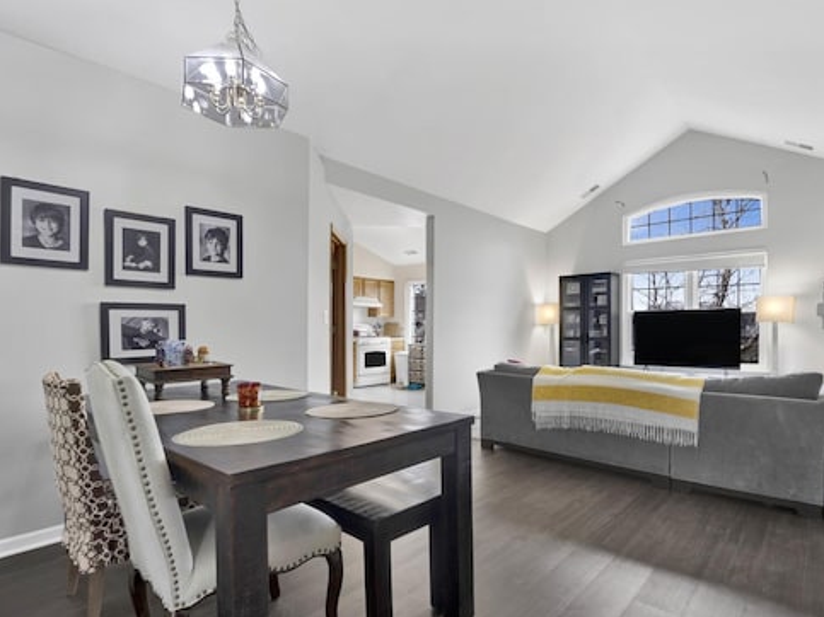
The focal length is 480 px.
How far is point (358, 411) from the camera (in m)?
1.92
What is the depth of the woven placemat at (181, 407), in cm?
203.4
